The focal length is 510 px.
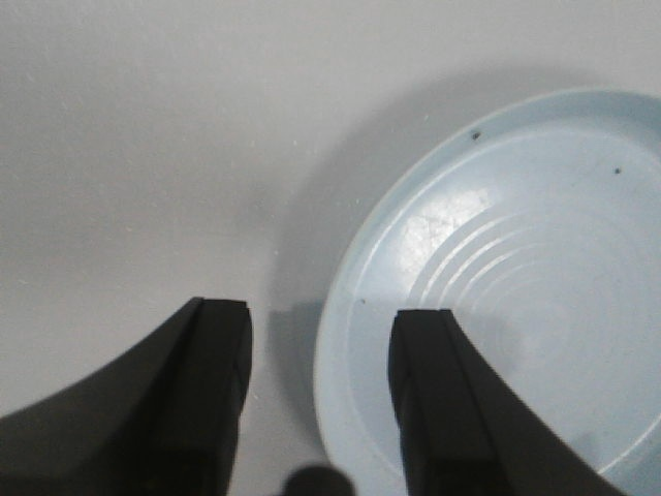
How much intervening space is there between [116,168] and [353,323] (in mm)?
95

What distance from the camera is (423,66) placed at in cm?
16.8

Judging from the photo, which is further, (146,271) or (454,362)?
(146,271)

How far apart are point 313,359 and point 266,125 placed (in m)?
0.09

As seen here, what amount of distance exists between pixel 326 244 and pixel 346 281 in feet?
0.05

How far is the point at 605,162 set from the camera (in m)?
0.19

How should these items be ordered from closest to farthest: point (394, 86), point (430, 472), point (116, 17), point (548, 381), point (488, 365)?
point (430, 472), point (488, 365), point (116, 17), point (394, 86), point (548, 381)

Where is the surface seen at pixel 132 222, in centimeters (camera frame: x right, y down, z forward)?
(-6.4, -0.1, 16.3)

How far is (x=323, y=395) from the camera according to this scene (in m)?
0.17

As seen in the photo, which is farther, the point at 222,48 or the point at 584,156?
the point at 584,156

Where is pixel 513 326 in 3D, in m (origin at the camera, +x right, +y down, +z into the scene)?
(0.069, 0.038, 0.194)

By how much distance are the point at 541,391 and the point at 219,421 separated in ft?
0.54

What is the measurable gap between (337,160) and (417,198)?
1.22 inches

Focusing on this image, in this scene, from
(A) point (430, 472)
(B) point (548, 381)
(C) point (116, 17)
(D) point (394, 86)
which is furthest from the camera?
(B) point (548, 381)

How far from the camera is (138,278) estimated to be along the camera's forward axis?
16.8 centimetres

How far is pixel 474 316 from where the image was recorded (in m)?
0.19

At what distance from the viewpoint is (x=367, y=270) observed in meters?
0.18

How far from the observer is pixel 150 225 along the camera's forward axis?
164 mm

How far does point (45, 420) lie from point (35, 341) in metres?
0.11

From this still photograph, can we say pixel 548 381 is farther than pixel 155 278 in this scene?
Yes

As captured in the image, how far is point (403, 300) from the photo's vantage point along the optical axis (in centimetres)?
18.4

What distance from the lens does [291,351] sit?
185 millimetres

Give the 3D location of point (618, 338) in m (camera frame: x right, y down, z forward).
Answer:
(0.115, 0.046, 0.205)
